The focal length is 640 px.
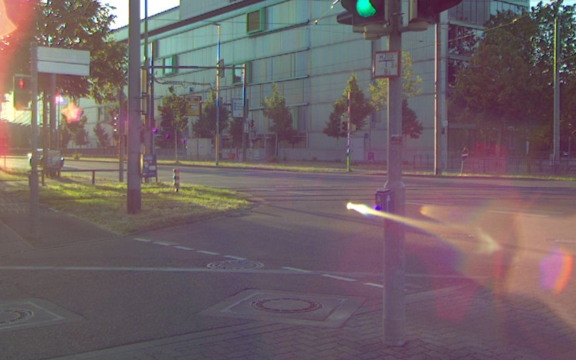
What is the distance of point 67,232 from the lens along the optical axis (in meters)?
11.7

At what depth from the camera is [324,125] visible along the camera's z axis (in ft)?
248

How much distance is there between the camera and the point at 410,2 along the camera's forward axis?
4.67 meters

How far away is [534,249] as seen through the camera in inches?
383

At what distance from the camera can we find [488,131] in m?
70.9

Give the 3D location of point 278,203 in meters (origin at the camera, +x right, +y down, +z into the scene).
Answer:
(-0.28, 0.56, 16.06)

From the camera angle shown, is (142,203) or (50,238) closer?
(50,238)

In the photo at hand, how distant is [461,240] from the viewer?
10.7m

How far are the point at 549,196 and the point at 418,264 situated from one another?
10992mm

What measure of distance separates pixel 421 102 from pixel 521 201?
189 ft

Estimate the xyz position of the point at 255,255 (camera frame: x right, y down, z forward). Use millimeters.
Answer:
(-477, 997, 8986)

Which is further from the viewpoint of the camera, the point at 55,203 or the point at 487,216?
the point at 55,203

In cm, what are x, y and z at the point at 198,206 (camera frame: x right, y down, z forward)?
(-208, 57, 1463)

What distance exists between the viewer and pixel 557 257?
8.21 meters

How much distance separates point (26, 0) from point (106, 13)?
404 cm

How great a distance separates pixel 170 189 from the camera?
19.3 meters

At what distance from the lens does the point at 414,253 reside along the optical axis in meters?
9.31

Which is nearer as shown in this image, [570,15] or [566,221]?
[566,221]

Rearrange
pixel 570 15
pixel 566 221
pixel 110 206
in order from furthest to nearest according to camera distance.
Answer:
pixel 570 15 → pixel 110 206 → pixel 566 221

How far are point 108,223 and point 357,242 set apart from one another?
5221 mm

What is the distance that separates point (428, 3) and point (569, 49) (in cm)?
6585

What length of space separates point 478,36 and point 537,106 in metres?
10.5

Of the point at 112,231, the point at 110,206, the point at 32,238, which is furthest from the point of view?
the point at 110,206
